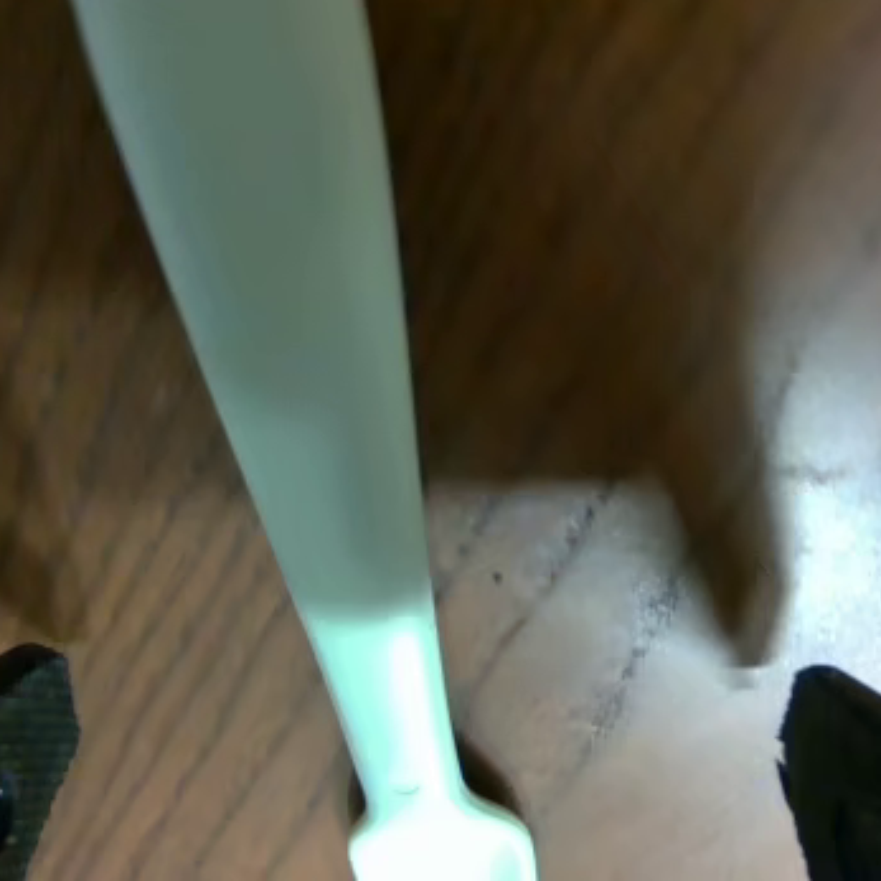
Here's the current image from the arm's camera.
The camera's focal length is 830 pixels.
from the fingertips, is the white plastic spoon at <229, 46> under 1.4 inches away no
